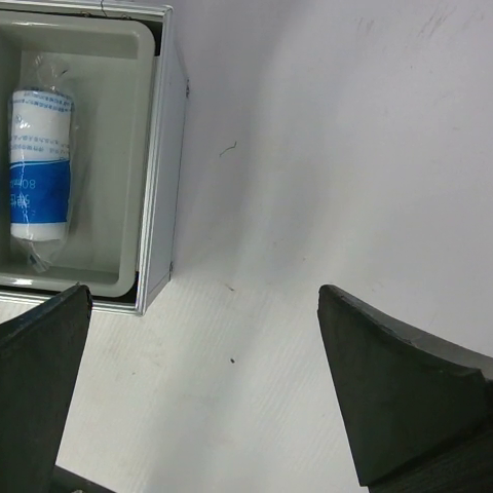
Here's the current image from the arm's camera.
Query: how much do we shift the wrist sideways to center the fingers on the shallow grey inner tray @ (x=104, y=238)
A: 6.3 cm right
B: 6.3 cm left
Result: B: 6.3 cm left
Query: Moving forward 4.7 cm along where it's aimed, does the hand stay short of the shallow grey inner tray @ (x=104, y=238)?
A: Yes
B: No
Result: A: Yes
